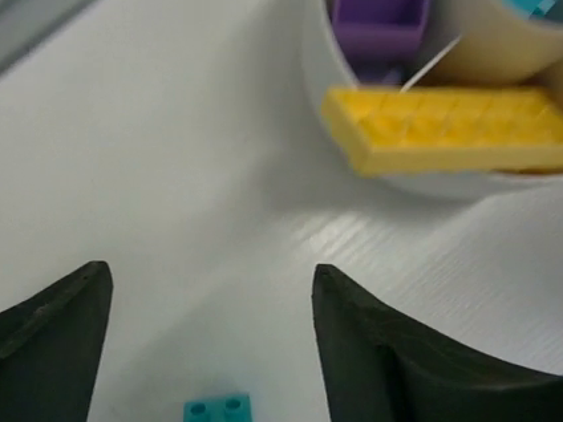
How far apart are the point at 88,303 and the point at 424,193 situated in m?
0.18

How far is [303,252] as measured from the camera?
0.27 meters

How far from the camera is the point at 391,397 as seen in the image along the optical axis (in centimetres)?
8.1

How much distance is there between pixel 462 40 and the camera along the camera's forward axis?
18.6 cm

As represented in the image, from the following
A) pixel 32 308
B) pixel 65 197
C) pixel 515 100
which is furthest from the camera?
pixel 65 197

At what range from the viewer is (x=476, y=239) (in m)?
0.28

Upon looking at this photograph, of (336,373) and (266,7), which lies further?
(266,7)

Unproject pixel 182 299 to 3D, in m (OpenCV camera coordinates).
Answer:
(-0.053, 0.046, 0.266)

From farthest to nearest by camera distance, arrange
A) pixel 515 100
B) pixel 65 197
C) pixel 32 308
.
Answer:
pixel 65 197
pixel 515 100
pixel 32 308

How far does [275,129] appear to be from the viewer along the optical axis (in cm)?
27.8

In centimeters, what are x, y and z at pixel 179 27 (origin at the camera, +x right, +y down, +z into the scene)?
(-5.7, -10.2, 27.9)

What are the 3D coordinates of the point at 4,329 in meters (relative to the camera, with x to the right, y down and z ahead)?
(-0.051, 0.022, 0.088)

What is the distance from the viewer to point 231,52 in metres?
0.28

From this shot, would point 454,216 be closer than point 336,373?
No

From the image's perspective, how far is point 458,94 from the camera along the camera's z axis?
189mm

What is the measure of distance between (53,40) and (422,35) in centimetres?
19.9

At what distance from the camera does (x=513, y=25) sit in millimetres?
169

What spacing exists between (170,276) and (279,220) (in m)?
0.07

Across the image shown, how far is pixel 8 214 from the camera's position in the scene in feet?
0.86

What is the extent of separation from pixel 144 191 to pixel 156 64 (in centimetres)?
7.1

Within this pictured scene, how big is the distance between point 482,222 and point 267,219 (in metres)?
0.11

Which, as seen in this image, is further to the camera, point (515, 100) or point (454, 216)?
point (454, 216)

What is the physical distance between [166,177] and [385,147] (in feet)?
0.50
